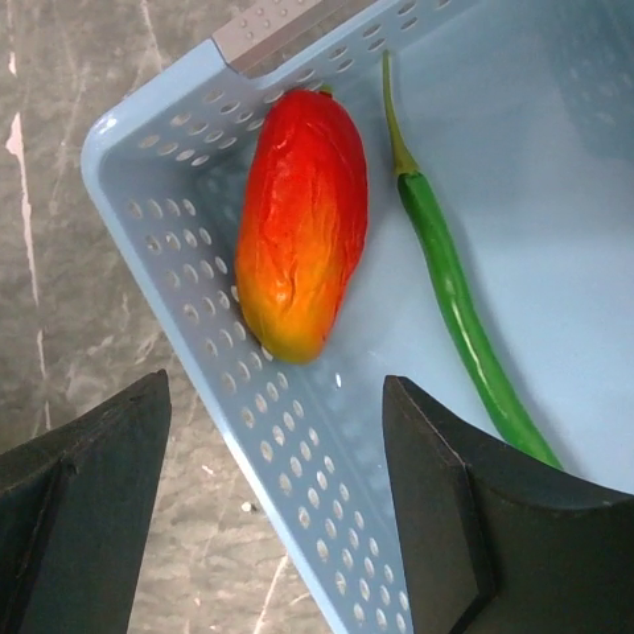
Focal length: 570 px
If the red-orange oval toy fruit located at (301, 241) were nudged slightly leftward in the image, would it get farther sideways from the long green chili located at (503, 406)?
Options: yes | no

yes

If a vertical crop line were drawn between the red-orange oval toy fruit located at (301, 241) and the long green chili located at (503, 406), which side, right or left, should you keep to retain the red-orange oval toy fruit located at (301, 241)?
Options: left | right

left

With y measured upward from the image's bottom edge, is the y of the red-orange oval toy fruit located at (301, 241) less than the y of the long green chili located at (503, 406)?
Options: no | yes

no

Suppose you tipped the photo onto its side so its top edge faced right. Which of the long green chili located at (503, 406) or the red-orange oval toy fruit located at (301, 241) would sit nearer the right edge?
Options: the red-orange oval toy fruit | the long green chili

the red-orange oval toy fruit

